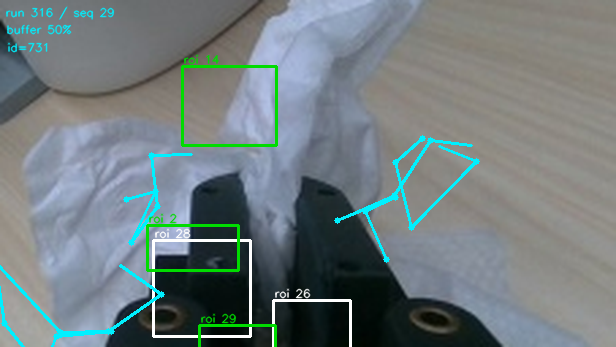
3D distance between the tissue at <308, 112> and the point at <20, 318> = 14.2 centimeters.
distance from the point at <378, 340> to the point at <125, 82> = 20.9 centimeters.
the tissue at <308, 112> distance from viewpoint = 11.2 centimeters.
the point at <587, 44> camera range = 25.7 centimeters.
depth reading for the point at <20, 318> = 19.2 centimeters.
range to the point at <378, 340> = 7.3 centimeters.
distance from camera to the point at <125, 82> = 25.3 centimeters.
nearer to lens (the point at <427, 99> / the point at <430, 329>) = The point at <430, 329>.
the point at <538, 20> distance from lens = 26.8 centimeters.
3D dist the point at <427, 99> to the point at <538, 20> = 6.5 centimeters.
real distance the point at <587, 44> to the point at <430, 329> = 22.1 centimeters.
